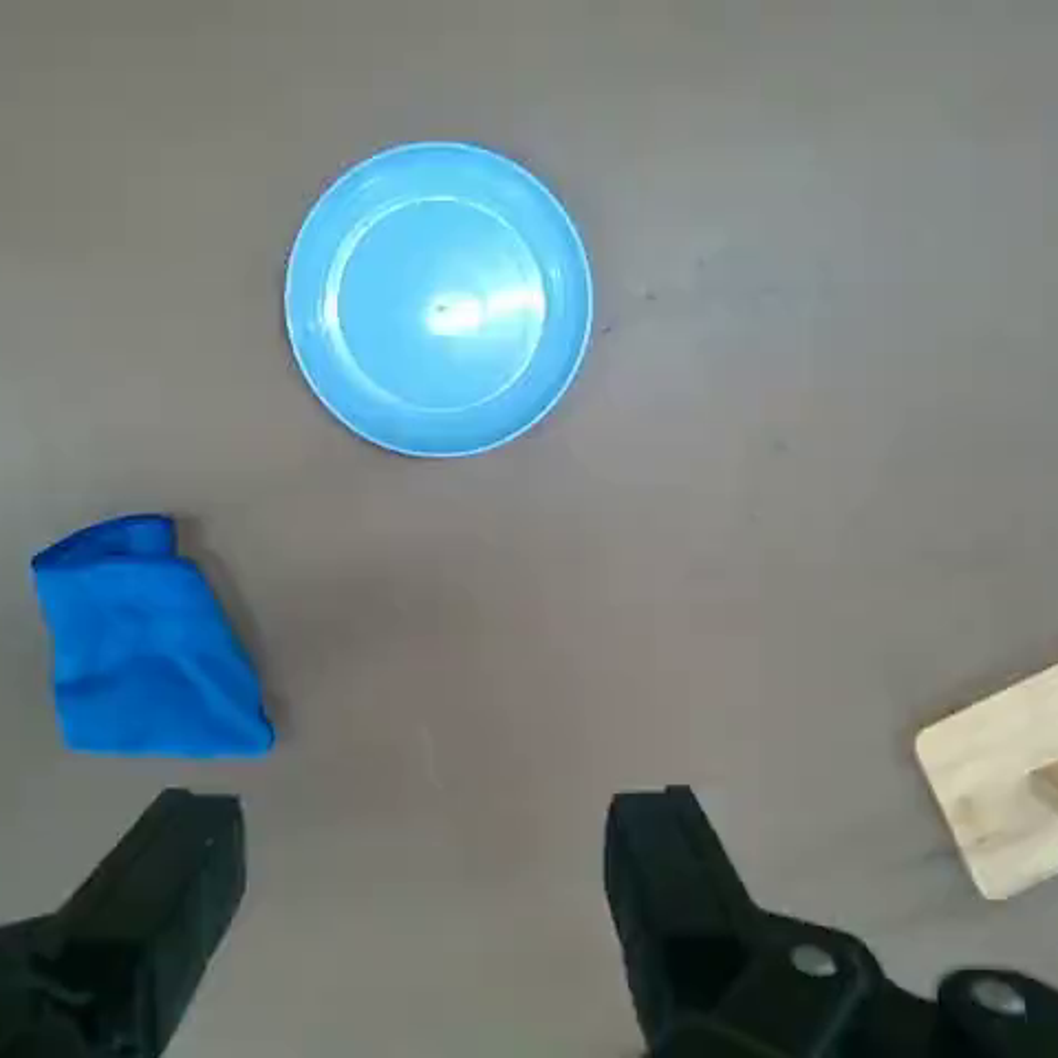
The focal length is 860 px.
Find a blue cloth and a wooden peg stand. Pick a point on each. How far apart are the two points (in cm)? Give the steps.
Blue cloth: pixel (144, 644), depth ~ 57.8 cm
Wooden peg stand: pixel (1052, 772), depth ~ 62.2 cm
Difference across the image ~ 65.7 cm
Depth difference = 62.2 - 57.8 = 4.4 cm
Distance = sqrt(difference across the image**2 + depth difference**2) = sqrt(65.7**2 + 4.4**2) = 65.8 cm
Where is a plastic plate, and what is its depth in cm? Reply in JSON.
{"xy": [439, 298], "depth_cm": 56.3}
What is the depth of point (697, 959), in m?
0.092
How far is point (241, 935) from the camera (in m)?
0.661
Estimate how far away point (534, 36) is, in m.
0.539
